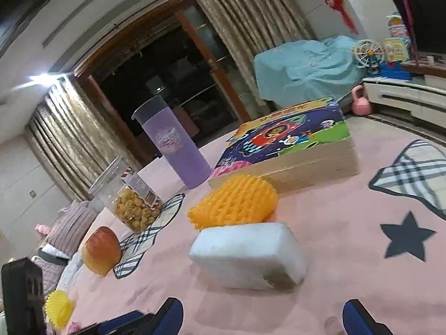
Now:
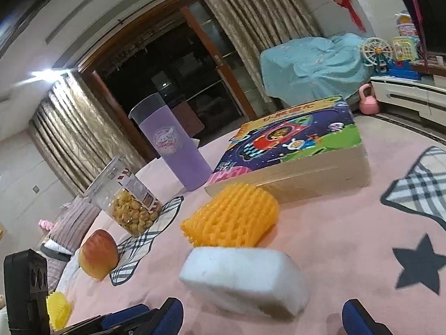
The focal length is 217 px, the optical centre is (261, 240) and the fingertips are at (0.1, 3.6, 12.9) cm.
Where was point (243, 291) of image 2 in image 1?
[250, 258]
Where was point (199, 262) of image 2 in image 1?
[208, 239]
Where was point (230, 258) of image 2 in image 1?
[237, 233]
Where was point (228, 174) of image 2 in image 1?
[229, 168]
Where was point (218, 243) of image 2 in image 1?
[225, 223]
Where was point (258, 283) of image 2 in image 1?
[264, 250]
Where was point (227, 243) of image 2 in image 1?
[232, 223]
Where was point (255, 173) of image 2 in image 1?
[255, 165]
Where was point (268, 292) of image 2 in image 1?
[273, 257]
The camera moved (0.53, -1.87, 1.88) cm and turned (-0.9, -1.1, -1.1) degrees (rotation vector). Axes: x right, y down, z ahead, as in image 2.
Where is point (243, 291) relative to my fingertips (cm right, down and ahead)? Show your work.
Match in image 1: (250, 258)
Lens distortion: small
Corrected for the turn = (250, 258) rotated by (0.9, 1.1, 1.1) degrees = (254, 254)
Parallax in y = 254 − 291 = -37 px
Pixels from centre = 254 − 240 = 14 px
Depth = (focal length × move down − pixels from centre × move ahead) ÷ parallax = (217 × (-1.87) − 14 × 1.88) ÷ (-37) = (-405.79 − 26.32) ÷ (-37) = -432.11 ÷ (-37) = 11.7 cm
Right of the camera = (x − centre x) × depth ÷ focal length = (243 − 261) × 11.7 ÷ 217 = -1.0 cm
Down from the camera = (y − centre y) × depth ÷ focal length = (291 − 240) × 11.7 ÷ 217 = 2.7 cm
Offset = (right, down, depth) − fingertips = (-1.0, 2.7, 11.7) − (0.1, 3.6, 12.9) = (-1.1, -0.9, -1.2) cm
Would closing now pinch that exact spot? maybe
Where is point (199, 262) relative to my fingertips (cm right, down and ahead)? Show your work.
Match in image 1: (208, 239)
Lens distortion: small
Corrected for the turn = (208, 239) rotated by (0.9, 1.1, 1.1) degrees = (212, 235)
Parallax in y = 235 − 262 = -27 px
Pixels from centre = 235 − 240 = -5 px
Depth = (focal length × move down − pixels from centre × move ahead) ÷ parallax = (217 × (-1.87) − (-5) × 1.88) ÷ (-27) = (-405.79 − (-9.4)) ÷ (-27) = -396.39 ÷ (-27) = 14.7 cm
Right of the camera = (x − centre x) × depth ÷ focal length = (199 − 261) × 14.7 ÷ 217 = -4.2 cm
Down from the camera = (y − centre y) × depth ÷ focal length = (262 − 240) × 14.7 ÷ 217 = 1.5 cm
Offset = (right, down, depth) − fingertips = (-4.2, 1.5, 14.7) − (0.1, 3.6, 12.9) = (-4.3, -2.1, 1.8) cm
Would closing now pinch that exact spot? no
